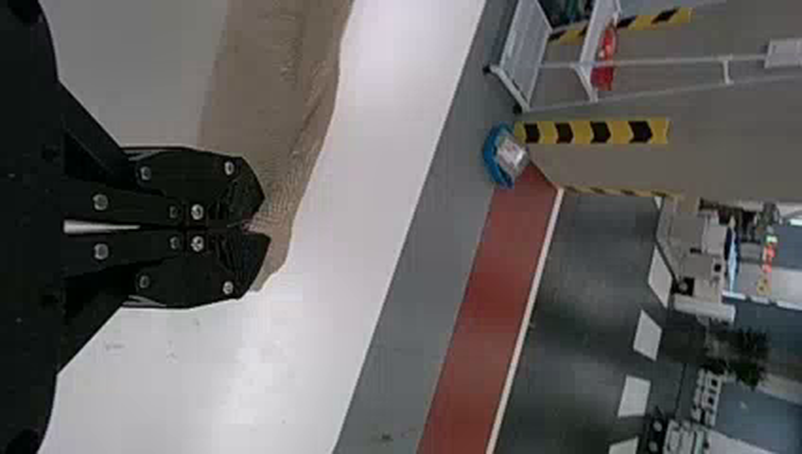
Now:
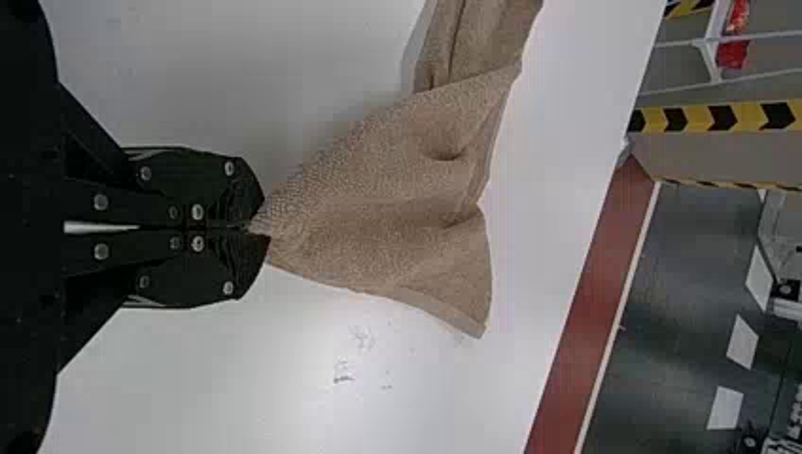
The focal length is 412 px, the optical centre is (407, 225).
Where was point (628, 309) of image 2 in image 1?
[537, 308]
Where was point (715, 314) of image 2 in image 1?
[620, 310]
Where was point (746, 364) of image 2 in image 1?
[651, 355]
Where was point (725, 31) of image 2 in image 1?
[598, 56]
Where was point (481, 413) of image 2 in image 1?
[286, 383]
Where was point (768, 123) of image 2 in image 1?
[634, 138]
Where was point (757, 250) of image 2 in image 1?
[657, 252]
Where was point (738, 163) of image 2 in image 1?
[619, 172]
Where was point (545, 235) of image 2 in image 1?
[349, 227]
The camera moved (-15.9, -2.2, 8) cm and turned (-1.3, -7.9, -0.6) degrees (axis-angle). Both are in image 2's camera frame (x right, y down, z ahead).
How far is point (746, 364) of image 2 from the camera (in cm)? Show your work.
Match in image 1: (651, 355)
Lens distortion: small
Without the rotation = (651, 355) rotated by (1.3, 7.9, 0.6) degrees = (731, 360)
Parallax in x = 731 - 746 = -15 px
Pixels from centre = 731 - 407 = 324 px
Depth = (focal length · move right - pixels from centre · move ahead) / parallax = (412 · (-15.9) - 324 · 8) / (-15) = (-6550.8 - 2592) / (-15) = -9142.8 / (-15) = 609.5 cm
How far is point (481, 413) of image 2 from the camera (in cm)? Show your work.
Match in image 1: (286, 383)
Lens distortion: small
Without the rotation = (286, 383) rotated by (1.3, 7.9, 0.6) degrees = (345, 367)
Parallax in x = 345 - 481 = -136 px
Pixels from centre = 345 - 407 = -62 px
Depth = (focal length · move right - pixels from centre · move ahead) / parallax = (412 · (-15.9) - (-62) · 8) / (-136) = (-6550.8 - (-496)) / (-136) = -6054.8 / (-136) = 44.5 cm
